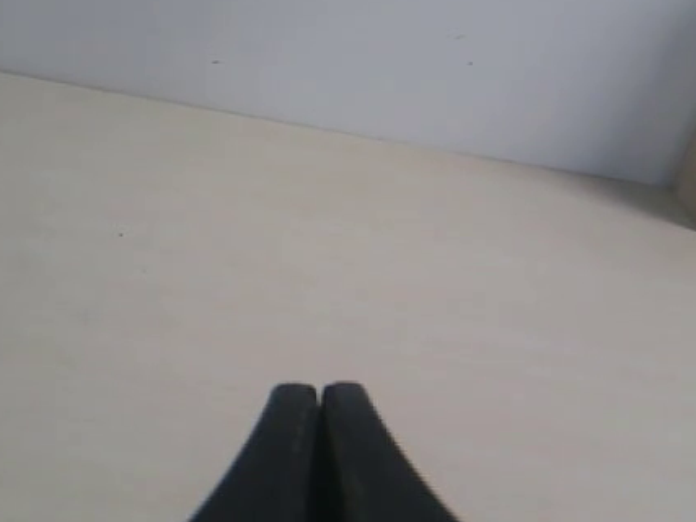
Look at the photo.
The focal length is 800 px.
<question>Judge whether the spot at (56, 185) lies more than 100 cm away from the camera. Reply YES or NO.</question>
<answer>NO</answer>
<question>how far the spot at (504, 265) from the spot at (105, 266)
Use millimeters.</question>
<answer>About 255 mm</answer>
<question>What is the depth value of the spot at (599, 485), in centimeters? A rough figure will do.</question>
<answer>About 38 cm</answer>
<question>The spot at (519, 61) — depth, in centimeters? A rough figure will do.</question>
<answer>About 63 cm</answer>
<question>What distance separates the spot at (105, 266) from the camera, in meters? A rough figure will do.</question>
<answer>About 0.46 m</answer>
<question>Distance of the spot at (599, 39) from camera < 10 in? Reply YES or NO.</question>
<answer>NO</answer>
